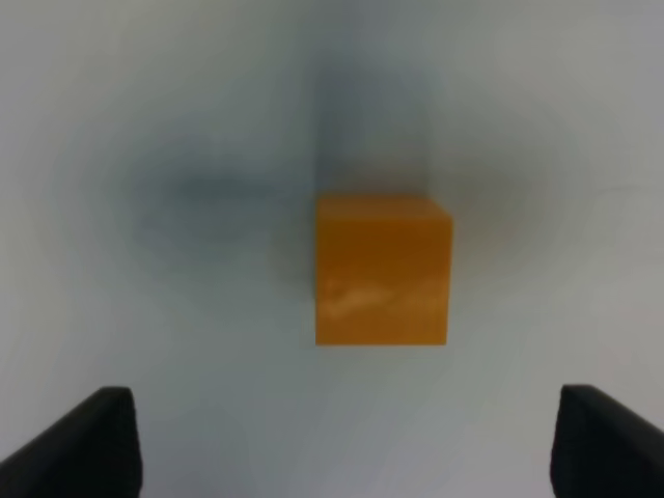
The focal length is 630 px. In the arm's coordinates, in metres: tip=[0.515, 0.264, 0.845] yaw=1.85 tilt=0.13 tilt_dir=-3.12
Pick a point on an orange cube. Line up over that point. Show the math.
Orange cube: pixel (383, 270)
Spot straight below the gripper: (340, 298)
Gap right in the picture: about 0.013 m
Gap up in the picture: about 0.008 m
Picture right, in the arm's axes = (cos(yaw), sin(yaw)) = (cos(1.85), sin(1.85)) = (-0.276, 0.961)
Picture up, in the arm's axes = (-sin(yaw), cos(yaw)) = (-0.961, -0.276)
Move = gap right * picture right + gap up * picture up = 0.013 * (-0.276, 0.961) + 0.008 * (-0.961, -0.276) = (-0.011, 0.010) m
New position = tip + move = (0.515, 0.264) + (-0.011, 0.010) = (0.504, 0.274) m
Distance to move = sqrt((-0.011)^2 + 0.010^2) = 0.015 m
Lined up to begin with (within 0.02 m)? 0.015 < 0.02, so yes
